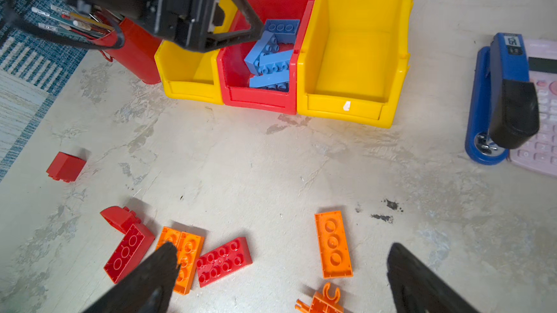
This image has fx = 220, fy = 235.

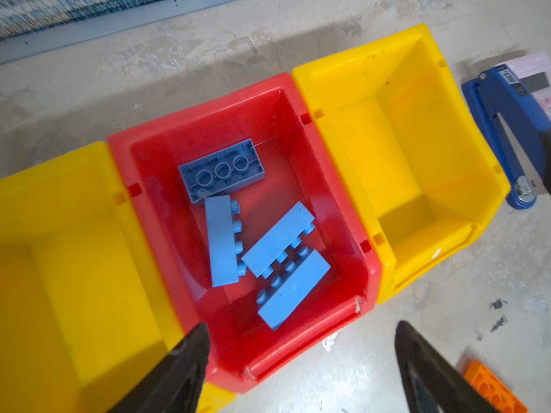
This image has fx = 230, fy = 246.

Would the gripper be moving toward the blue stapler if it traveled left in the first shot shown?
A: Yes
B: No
B

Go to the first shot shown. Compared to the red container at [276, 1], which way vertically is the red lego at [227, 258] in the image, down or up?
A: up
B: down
B

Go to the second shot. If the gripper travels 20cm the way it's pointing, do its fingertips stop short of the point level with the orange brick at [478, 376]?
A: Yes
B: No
B

